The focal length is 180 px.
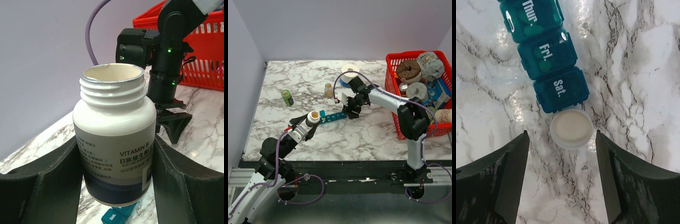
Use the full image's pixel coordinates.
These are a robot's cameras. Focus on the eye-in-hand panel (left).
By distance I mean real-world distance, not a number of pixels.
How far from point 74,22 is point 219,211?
29.47 inches

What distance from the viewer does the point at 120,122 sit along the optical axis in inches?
3.57

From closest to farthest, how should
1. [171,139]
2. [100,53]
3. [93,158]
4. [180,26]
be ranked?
[93,158] < [180,26] < [171,139] < [100,53]

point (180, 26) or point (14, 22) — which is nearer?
point (180, 26)

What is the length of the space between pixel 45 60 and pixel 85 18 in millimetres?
221

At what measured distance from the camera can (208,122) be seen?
453 millimetres

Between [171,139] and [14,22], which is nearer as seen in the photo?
[171,139]

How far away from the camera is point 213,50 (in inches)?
17.69

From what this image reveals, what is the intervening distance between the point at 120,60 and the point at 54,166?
297 millimetres

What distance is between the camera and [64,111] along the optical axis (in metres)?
0.770

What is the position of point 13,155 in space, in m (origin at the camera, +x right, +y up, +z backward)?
(-0.351, -0.155, -0.677)

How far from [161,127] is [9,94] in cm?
51.2

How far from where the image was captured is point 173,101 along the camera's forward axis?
36.1cm

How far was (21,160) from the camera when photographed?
2.087 feet

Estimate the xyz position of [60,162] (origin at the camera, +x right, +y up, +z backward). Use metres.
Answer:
(-0.025, -0.024, -0.089)

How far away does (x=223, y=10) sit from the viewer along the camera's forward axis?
368 millimetres

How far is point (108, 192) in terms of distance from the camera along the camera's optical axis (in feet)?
0.369
